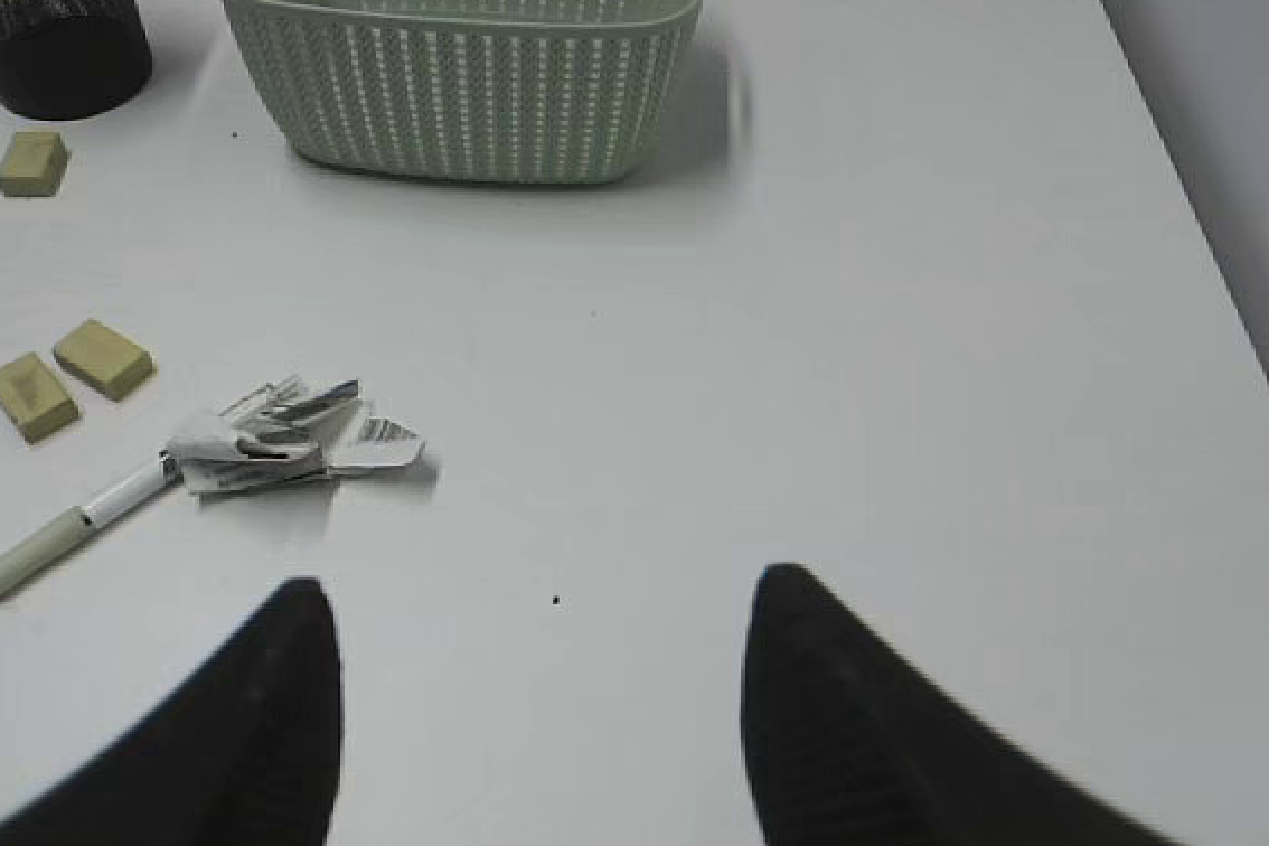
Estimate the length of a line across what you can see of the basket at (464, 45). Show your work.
Actual size ≈ 18.6 cm
Opposite edges: (242, 59), (679, 59)
Apparent size = 679 - 242 = 437 px
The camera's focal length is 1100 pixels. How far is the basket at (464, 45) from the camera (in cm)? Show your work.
Depth = focal length × actual size / apparent size = 1100 × 18.6 / 437 = 46.8 cm
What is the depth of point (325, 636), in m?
0.111
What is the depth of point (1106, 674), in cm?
36.3
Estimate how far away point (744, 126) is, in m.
0.543
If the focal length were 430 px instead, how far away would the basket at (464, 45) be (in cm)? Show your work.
Depth = focal length × actual size / apparent size = 430 × 18.6 / 437 = 18.3 cm
